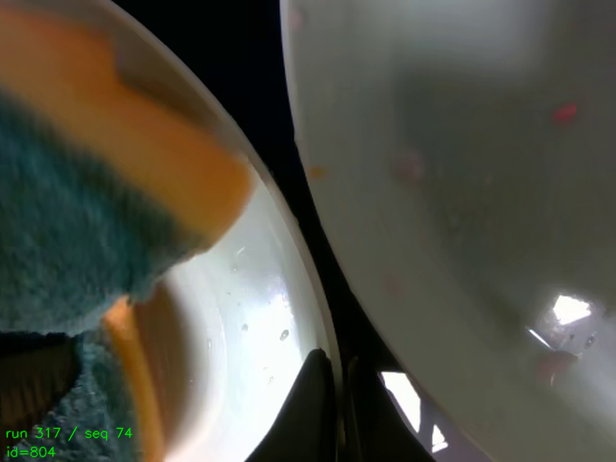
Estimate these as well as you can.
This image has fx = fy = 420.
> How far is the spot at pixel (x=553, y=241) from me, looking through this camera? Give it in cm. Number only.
7.9
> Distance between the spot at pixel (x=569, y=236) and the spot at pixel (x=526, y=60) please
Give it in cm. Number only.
3.4
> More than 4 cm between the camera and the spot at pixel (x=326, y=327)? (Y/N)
Y
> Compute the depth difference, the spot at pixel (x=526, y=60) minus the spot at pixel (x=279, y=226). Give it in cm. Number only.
-2.2
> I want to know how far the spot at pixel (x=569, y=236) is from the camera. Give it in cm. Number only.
7.8
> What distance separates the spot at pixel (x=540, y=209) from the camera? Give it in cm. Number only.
7.8
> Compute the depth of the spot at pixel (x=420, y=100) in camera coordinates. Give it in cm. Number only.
8.2
